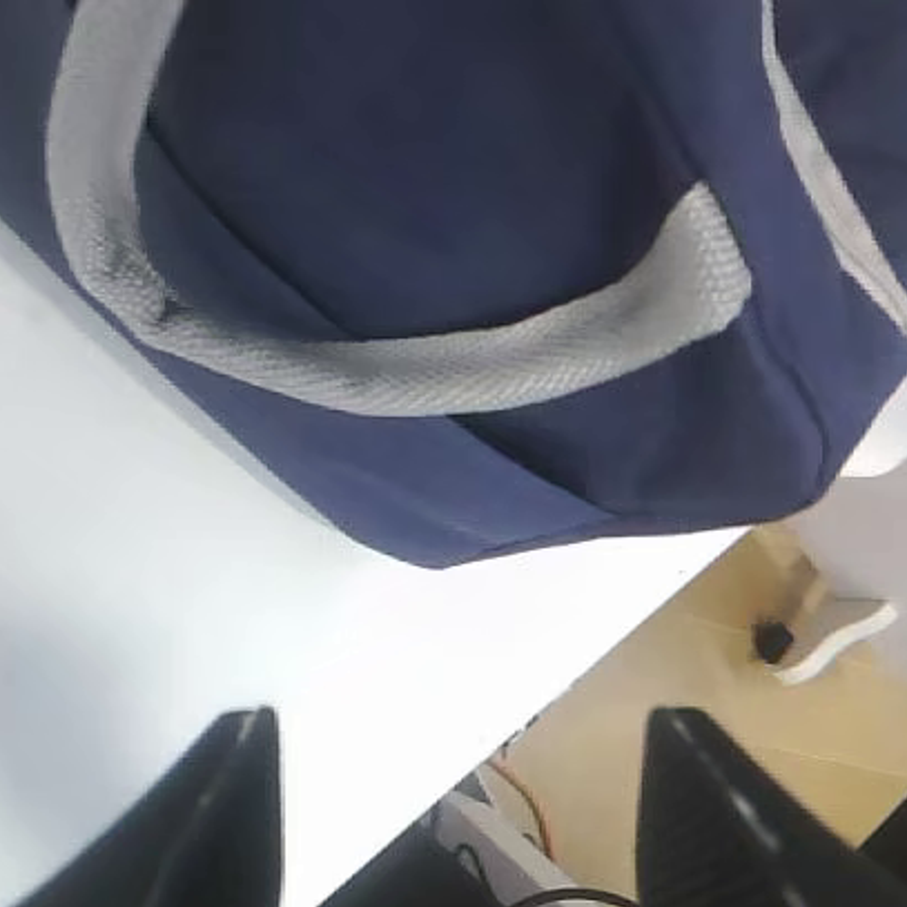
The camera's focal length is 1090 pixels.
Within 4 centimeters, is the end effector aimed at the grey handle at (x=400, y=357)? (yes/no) Yes
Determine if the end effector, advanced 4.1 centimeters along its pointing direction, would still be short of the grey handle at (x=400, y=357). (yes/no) Yes
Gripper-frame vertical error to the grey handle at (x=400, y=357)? Up 2.7 centimeters
